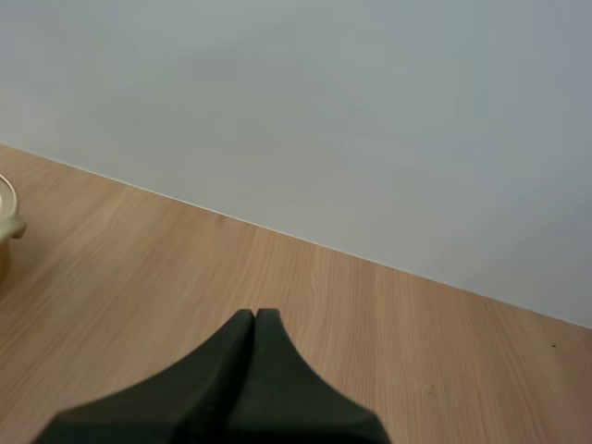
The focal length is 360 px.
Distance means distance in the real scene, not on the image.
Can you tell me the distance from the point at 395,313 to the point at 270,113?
270mm

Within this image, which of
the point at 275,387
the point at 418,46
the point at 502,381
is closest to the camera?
the point at 275,387

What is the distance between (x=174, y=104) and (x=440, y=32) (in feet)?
0.921

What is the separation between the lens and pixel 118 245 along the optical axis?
393 millimetres

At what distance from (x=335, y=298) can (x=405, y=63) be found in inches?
10.17

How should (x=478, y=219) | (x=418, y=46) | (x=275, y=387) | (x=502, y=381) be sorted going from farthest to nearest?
(x=478, y=219) → (x=502, y=381) → (x=418, y=46) → (x=275, y=387)

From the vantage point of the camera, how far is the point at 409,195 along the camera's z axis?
42.0 centimetres

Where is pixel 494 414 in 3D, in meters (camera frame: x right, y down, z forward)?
(0.194, 0.188, 0.351)

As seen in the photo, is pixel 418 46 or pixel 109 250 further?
pixel 109 250

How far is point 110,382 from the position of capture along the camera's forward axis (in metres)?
0.285

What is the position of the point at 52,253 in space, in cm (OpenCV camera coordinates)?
(-25.1, 2.9, 36.2)

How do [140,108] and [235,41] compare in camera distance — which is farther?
[140,108]

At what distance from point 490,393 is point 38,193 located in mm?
553

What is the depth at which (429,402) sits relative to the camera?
344mm

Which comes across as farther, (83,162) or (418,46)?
(83,162)

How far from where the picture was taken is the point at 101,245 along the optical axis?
15.23 inches

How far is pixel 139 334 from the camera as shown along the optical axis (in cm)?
32.2

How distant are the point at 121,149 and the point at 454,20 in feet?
1.286

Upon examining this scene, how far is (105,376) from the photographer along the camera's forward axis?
0.943 ft

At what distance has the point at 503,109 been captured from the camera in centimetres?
35.2

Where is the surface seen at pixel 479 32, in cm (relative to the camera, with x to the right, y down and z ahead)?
(16.3, -17.3, 31.8)

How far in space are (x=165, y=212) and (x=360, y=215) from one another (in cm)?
24.5

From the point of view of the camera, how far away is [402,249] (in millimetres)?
465
